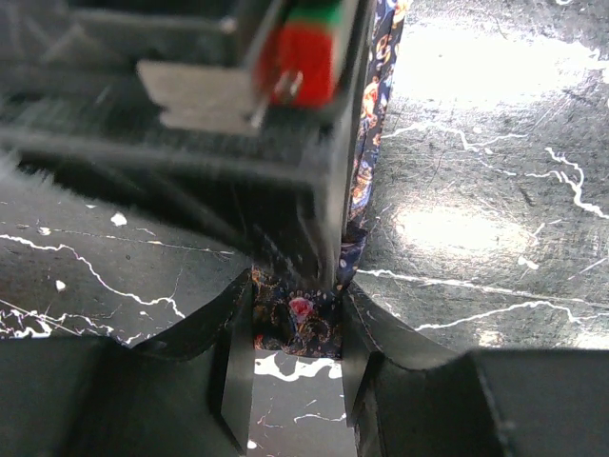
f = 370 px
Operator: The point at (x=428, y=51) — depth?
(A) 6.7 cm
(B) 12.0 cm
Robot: B
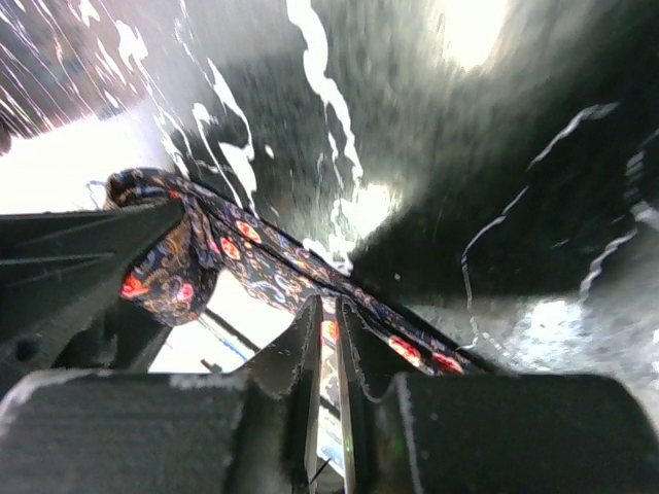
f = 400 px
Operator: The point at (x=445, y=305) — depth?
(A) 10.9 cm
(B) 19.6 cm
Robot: A
